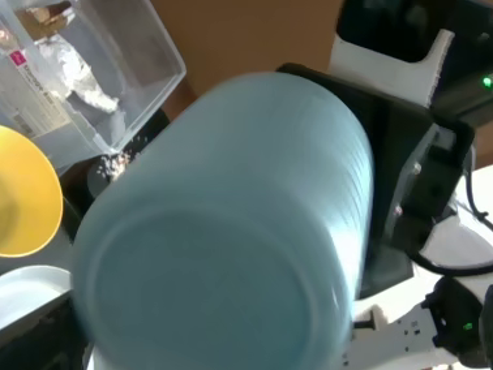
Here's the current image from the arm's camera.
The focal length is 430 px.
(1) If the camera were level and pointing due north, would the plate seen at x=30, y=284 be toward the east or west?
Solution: west
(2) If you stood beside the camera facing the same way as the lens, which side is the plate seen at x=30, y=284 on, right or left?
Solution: left
